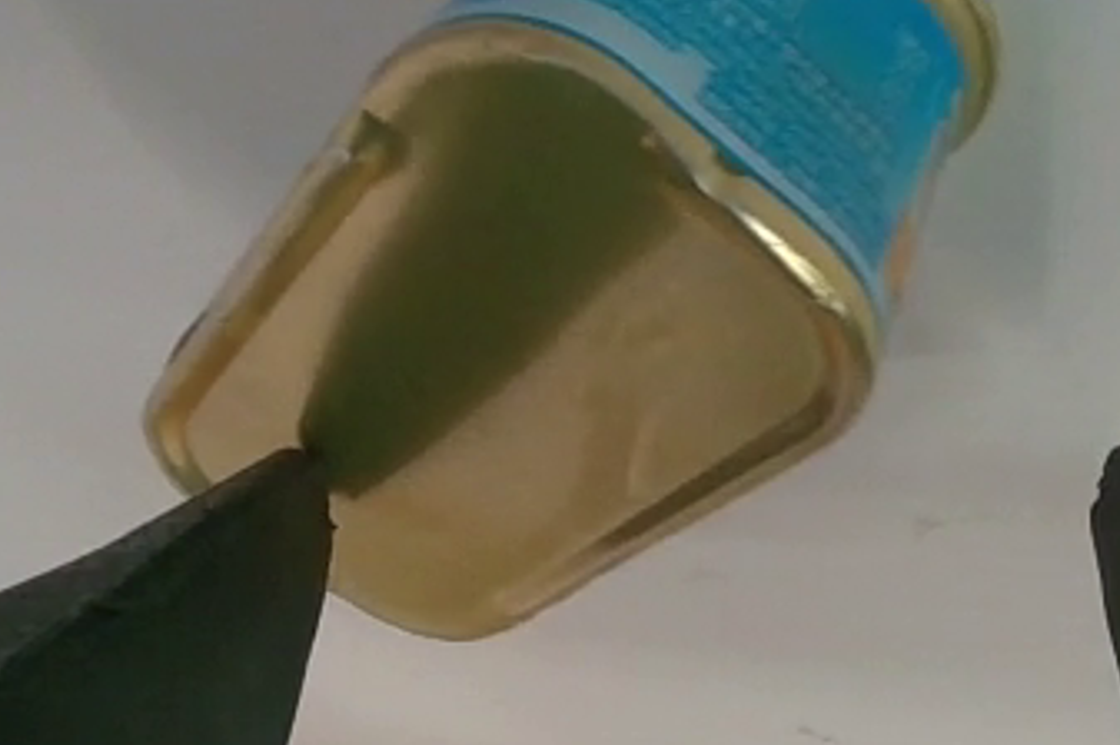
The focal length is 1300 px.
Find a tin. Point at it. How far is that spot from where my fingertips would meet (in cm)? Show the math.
Where the fingertips would meet: at (712, 469), depth: about 14.9 cm
Tin: at (573, 287), depth: about 11.6 cm
Forward = object depth - fingertip depth = 11.6 - 14.9 = -3.3 cm
Right of the fingertips: about -1.2 cm
Down from the fingertips: about -2.0 cm
Distance = sqrt(forward^2 + right^2 + down^2) = sqrt((-3.3)^2 + (-1.2)^2 + (-2.0)^2) = 4.0 cm
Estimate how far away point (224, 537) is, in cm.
11.5
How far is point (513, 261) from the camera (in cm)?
11.6
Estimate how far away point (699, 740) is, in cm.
26.7
